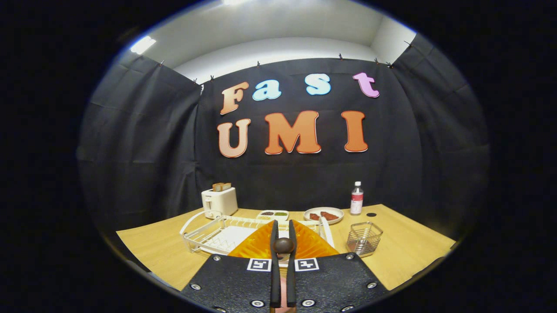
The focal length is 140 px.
Of the orange ribbed plate at (256, 248) and the white toaster at (220, 201), nearest the camera position is the orange ribbed plate.
The estimated depth of the white dish rack at (213, 234) from the camera is 16.6 inches.
The point at (369, 91) is at a depth of 29.8 inches.
The camera is separated from the small two-part sauce dish at (272, 214) by 26.7 inches.
The vector from the orange ribbed plate at (256, 248) to the white toaster at (220, 201) has a length of 23.2 inches.
The spoon at (284, 245) lies at roughly 3.3 inches from the camera.
Between the small two-part sauce dish at (272, 214) and the point at (228, 223), the distance is 9.1 inches.
Along the camera's viewing axis, the point at (213, 82) is 40.6 inches out.
